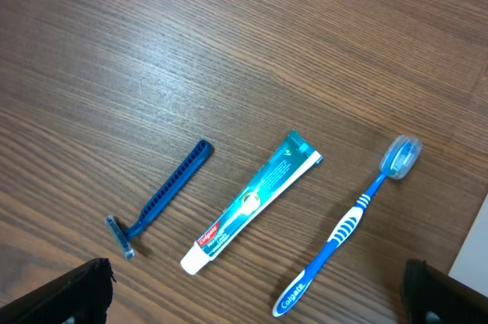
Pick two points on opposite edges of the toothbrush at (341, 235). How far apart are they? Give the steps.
True size ≈ 17.7 cm
Opposite edges: (286, 311), (414, 138)
Apparent size = √((414 - 286)² + (311 - 138)²) = 215 px
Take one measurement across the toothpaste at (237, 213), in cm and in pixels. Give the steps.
True size ≈ 14.6 cm
Opposite edges: (183, 268), (308, 143)
Apparent size = √((308 - 183)² + (268 - 143)²) = 177 px
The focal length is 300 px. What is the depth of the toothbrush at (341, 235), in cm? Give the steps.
Distance = focal length · true size / apparent size = 300 · 17.7 / 215 = 24.7 cm
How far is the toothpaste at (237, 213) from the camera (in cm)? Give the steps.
Distance = focal length · true size / apparent size = 300 · 14.6 / 177 = 24.7 cm
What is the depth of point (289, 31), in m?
0.258
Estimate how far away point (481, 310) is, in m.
0.063
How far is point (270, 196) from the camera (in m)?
0.245
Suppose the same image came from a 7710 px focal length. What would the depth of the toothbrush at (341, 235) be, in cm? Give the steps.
Distance = focal length · true size / apparent size = 7710 · 17.7 / 215 = 634.7 cm
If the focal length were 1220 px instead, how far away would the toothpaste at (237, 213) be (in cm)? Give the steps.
Distance = focal length · true size / apparent size = 1220 · 14.6 / 177 = 100.6 cm
